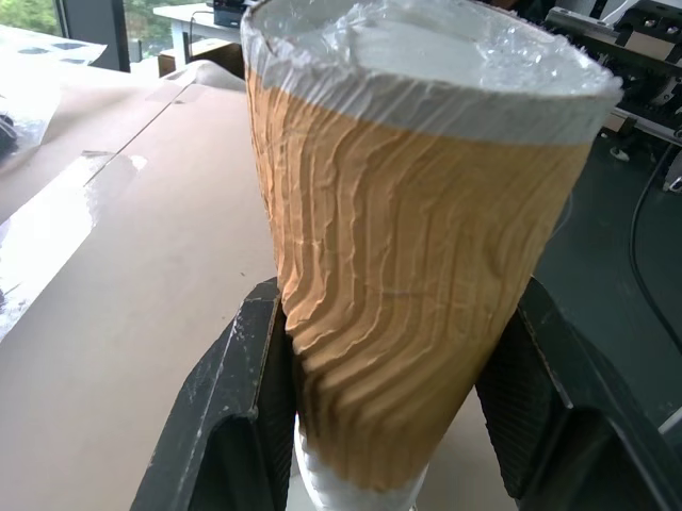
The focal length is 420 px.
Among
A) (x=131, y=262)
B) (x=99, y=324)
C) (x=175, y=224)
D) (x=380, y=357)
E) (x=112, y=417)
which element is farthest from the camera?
(x=175, y=224)

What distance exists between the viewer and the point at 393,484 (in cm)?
8.1

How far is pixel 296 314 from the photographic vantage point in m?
0.07

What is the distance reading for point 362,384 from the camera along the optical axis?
6.3 centimetres

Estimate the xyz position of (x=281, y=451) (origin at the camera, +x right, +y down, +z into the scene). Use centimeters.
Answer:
(-0.9, 3.0, 6.5)

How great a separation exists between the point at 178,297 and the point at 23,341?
8.0 cm

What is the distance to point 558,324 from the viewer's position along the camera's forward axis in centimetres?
6.5

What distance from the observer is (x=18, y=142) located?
0.38m

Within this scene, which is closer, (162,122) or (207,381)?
(207,381)

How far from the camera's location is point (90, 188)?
350 mm

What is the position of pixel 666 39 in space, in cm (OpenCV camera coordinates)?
(13.3, -8.9, 17.1)

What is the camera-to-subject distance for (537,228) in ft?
0.18

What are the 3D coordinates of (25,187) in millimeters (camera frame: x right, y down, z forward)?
(-252, -57, 337)

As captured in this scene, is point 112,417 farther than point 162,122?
No

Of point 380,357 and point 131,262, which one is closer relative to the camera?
point 380,357

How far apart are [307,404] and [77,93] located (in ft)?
1.92

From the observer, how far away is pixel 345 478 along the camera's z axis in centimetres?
8.1

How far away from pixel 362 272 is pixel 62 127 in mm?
492

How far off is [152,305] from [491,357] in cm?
23.0

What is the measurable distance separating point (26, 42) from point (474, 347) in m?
0.60

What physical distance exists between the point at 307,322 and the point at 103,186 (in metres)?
0.36

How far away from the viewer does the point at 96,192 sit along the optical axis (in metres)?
0.35

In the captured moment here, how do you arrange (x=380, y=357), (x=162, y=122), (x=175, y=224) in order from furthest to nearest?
1. (x=162, y=122)
2. (x=175, y=224)
3. (x=380, y=357)
